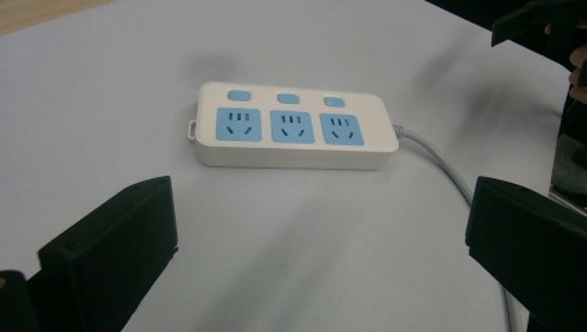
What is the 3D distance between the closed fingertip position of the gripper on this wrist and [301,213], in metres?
0.12

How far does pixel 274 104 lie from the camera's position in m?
0.26

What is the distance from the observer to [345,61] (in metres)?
0.36

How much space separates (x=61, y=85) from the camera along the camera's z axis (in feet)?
0.86

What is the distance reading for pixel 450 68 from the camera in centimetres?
39.3

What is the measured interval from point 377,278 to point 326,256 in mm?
40

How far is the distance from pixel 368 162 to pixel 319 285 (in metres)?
0.11

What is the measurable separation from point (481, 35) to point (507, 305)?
413 mm

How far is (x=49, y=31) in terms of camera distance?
0.30 metres

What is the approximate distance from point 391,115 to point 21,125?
1.081 ft

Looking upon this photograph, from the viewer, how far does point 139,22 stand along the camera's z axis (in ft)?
1.09

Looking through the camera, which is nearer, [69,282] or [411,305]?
[69,282]

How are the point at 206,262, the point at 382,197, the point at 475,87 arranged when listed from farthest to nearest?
the point at 475,87, the point at 382,197, the point at 206,262

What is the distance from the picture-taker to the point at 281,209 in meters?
0.23

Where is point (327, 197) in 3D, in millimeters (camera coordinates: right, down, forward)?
(28, 25, 247)

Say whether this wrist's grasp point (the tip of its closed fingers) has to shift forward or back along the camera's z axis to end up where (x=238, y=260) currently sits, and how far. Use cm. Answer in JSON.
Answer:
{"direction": "forward", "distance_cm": 9.3}

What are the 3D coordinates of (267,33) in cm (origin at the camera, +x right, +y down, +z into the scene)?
(-3.1, -16.0, 36.3)

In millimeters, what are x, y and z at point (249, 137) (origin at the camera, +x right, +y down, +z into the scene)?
(-34, -22, 231)

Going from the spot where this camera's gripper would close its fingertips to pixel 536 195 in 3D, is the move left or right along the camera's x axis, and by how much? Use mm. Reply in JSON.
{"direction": "right", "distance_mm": 51}

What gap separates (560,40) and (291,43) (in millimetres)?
273

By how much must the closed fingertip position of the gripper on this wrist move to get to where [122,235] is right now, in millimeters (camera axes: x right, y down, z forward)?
(-47, 8, -47)

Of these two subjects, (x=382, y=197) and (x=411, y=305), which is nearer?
(x=411, y=305)

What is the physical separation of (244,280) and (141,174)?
112 mm

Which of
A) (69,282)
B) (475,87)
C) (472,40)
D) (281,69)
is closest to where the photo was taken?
(69,282)

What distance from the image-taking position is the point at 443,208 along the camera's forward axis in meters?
0.26

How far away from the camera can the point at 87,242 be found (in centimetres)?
5.8
